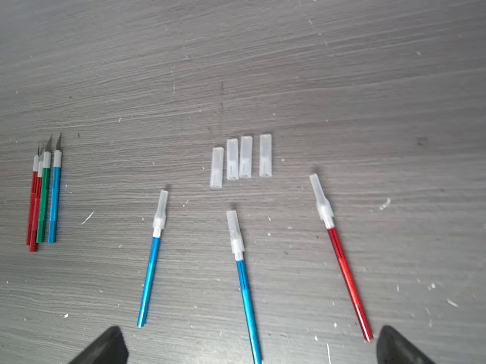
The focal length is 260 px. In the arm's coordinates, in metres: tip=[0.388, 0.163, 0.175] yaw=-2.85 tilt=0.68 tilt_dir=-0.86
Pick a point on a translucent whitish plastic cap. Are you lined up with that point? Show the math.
Translucent whitish plastic cap: at (235, 238)
Where the gripper would land if lowered vertically: (309, 273)
Error right in the picture ≈ -0.073 m
Error up in the picture ≈ 0.030 m
Picture right, in the arm's axes = (cos(yaw), sin(yaw)) = (cos(-2.85), sin(-2.85)) = (-0.958, -0.287)
Picture up, in the arm's axes = (-sin(yaw), cos(yaw)) = (0.287, -0.958)
Move = error right × picture right + error up × picture up = -0.073 × (-0.958, -0.287) + 0.030 × (0.287, -0.958) = (0.079, -0.008) m
Goal = tip + move = (0.388, 0.163) + (0.079, -0.008) = (0.467, 0.155) m
Length of the move = √(0.079² + (-0.008)²) = 0.079 m
Lined up (within 0.02 m)? 0.079 ≥ 0.02, so no
